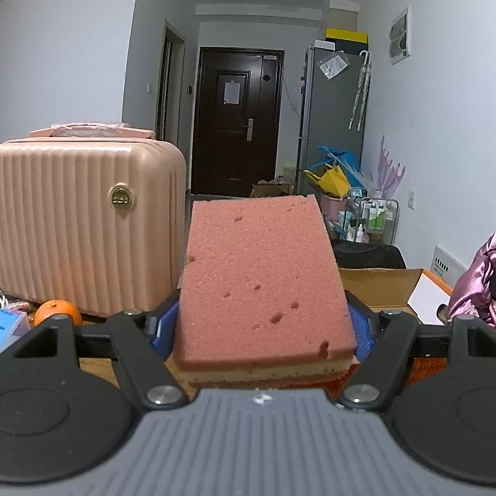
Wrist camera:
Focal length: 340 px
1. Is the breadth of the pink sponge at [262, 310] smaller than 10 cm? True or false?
true
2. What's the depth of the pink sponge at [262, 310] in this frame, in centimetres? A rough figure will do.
13 cm
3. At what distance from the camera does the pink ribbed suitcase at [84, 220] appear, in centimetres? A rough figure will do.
36 cm
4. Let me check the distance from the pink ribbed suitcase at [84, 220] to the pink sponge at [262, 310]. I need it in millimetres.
319 mm
